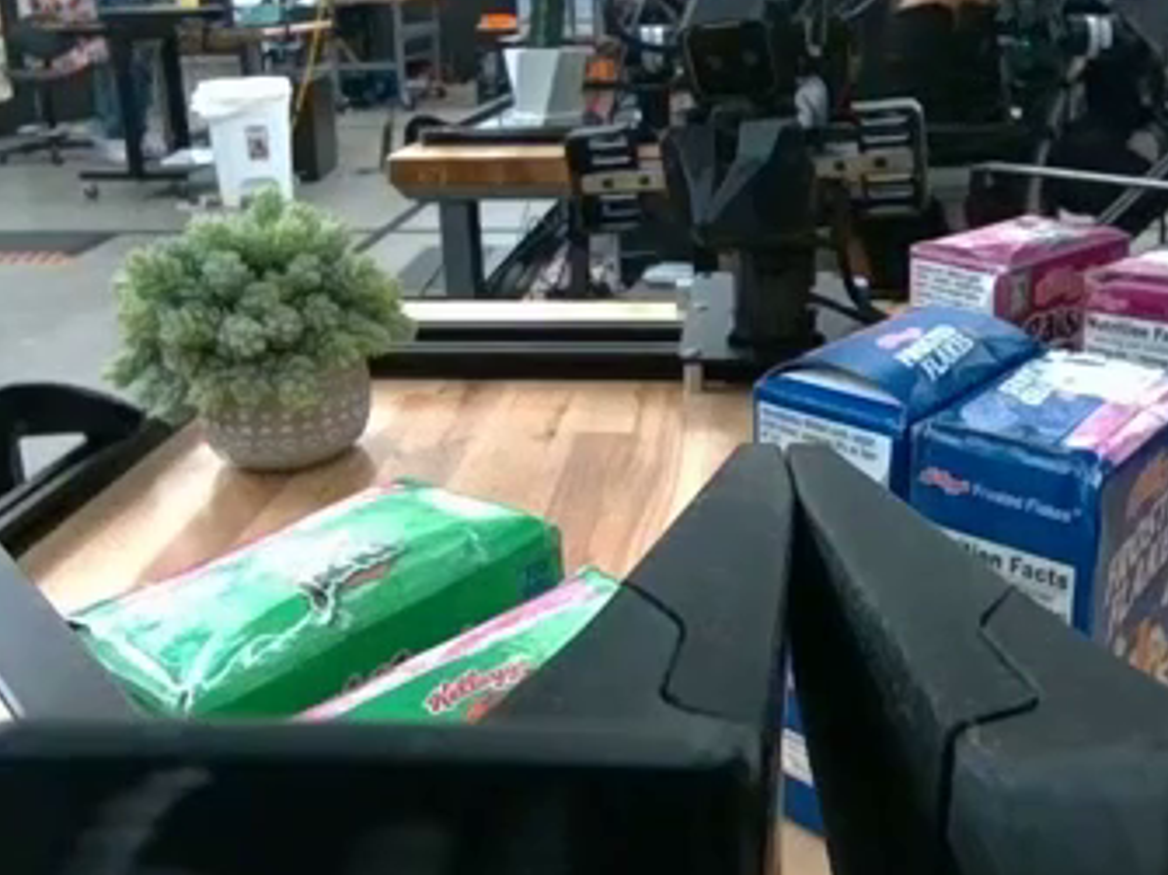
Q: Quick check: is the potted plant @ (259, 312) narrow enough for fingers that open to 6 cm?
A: no
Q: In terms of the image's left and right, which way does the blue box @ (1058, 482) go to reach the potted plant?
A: left
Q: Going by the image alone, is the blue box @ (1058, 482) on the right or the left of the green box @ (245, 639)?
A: right
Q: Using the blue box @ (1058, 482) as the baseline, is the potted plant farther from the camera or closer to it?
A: farther
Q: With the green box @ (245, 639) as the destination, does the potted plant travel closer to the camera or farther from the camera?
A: closer
